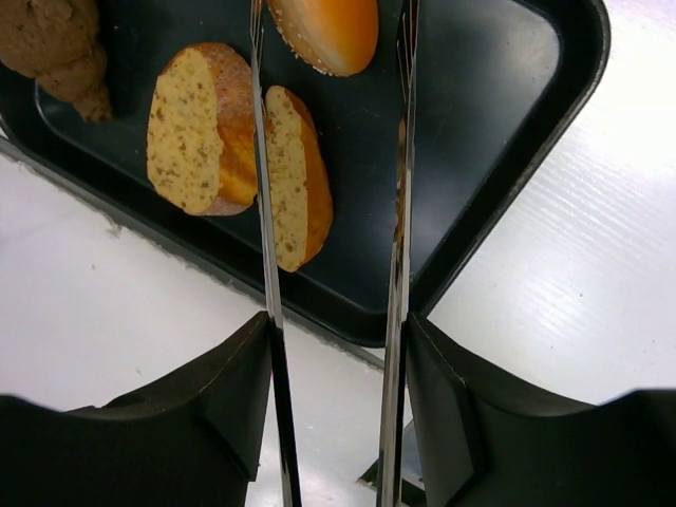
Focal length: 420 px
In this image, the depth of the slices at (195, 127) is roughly 9.9 inches.
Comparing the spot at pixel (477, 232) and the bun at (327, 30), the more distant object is the spot at pixel (477, 232).
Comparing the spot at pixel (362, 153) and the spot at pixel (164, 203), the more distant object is the spot at pixel (164, 203).
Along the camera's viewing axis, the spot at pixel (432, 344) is 4.2 inches out.
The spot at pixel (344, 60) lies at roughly 8.1 inches from the camera.
